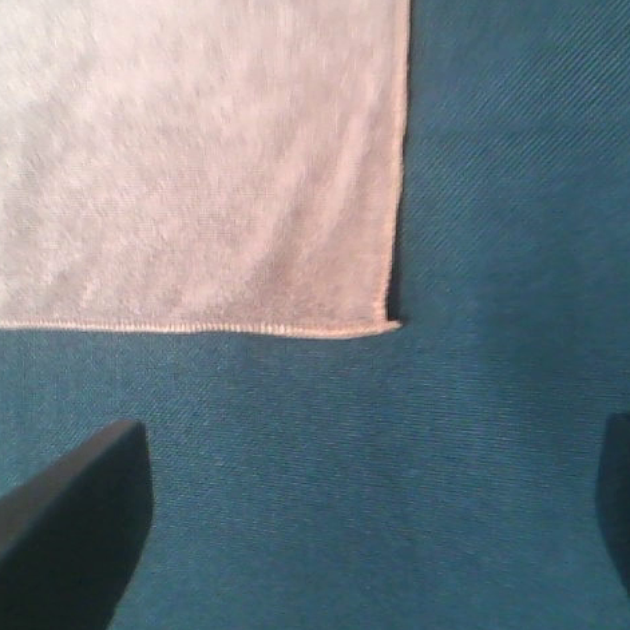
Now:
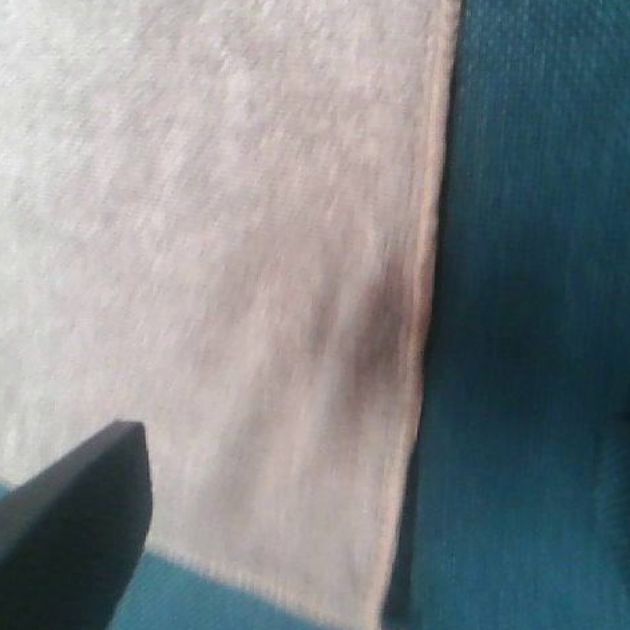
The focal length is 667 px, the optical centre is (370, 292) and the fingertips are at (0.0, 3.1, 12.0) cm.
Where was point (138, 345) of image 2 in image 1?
[208, 189]
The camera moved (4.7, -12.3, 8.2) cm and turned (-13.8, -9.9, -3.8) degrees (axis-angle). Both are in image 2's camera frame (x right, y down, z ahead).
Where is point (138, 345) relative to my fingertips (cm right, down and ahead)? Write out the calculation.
In image 1: (208, 189)
Lens distortion: small
Without the rotation = (208, 189) rotated by (13.8, 9.9, 3.8) degrees = (333, 12)
Shift in y = 12 - 345 = -333 px
Pixels from centre = 12 - 292 = -280 px
Depth = (focal length * move down - pixels from centre * move ahead) / shift = (667 * (-12.3) - (-280) * 8.2) / (-333) = (-8204.1 - (-2296)) / (-333) = -5908.1 / (-333) = 17.7 cm
Right of the camera = (x - centre x) * depth / focal length = (138 - 370) * 17.7 / 667 = -6.2 cm
Down from the camera = (y - centre y) * depth / focal length = (345 - 292) * 17.7 / 667 = 1.4 cm
Offset = (right, down, depth) - fingertips = (-6.2, 1.4, 17.7) - (0.0, 3.1, 12.0) = (-6.2, -1.7, 5.7) cm
If I closed now, would that point be between the fingertips? no
